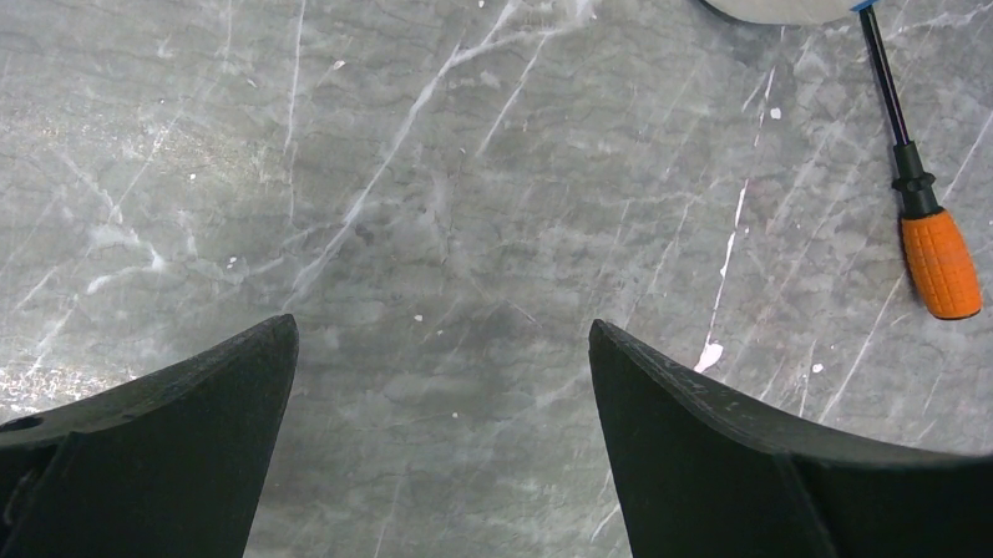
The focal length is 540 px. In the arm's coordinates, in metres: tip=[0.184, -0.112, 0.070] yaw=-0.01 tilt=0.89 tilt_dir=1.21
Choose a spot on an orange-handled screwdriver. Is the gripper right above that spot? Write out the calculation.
Orange-handled screwdriver: at (943, 273)
Spot straight below the gripper: (383, 302)
Offset right in the image ≈ 0.311 m
Offset up in the image ≈ 0.007 m
Image right, in the arm's axes = (cos(yaw), sin(yaw)) = (cos(-0.01), sin(-0.01)) = (1.000, -0.010)
Image up, in the arm's axes = (-sin(yaw), cos(yaw)) = (0.010, 1.000)
Move = offset right × image right + offset up × image up = 0.311 × (1.000, -0.010) + 0.007 × (0.010, 1.000) = (0.311, 0.004) m
New position = tip + move = (0.184, -0.112) + (0.311, 0.004) = (0.495, -0.108) m
Distance to move = √(0.311² + 0.004²) = 0.311 m
Lined up (within 0.02 m)? 0.311 ≥ 0.02, so no
